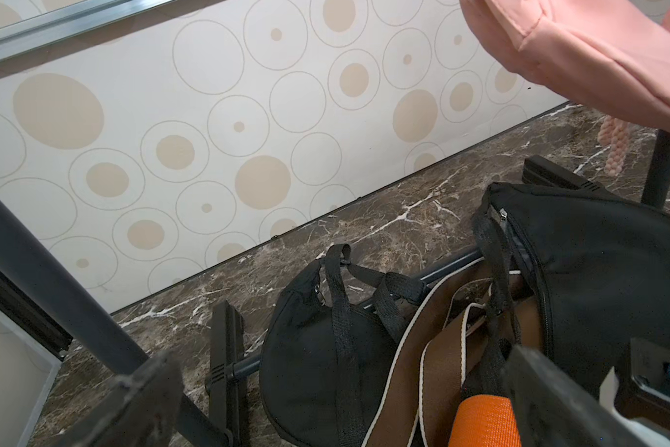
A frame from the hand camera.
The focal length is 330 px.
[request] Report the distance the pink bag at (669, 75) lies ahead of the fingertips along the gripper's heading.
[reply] 14.1 centimeters.
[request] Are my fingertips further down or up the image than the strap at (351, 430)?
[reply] Up.
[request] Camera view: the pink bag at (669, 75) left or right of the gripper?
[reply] Right.
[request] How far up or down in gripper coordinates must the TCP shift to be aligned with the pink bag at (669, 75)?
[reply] Up: 5.1 centimeters.
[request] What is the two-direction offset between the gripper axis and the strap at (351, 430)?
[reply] Right: 0.5 centimeters; down: 23.1 centimeters.
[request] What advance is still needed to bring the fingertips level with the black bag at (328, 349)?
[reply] 19.8 centimeters.
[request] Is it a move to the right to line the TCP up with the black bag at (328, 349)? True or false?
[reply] False.
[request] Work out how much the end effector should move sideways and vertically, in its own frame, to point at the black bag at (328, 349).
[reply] Left: 2.1 centimeters; down: 25.1 centimeters.
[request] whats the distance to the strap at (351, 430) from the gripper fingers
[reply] 25.4 centimeters.
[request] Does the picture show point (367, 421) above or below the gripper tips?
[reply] Below.
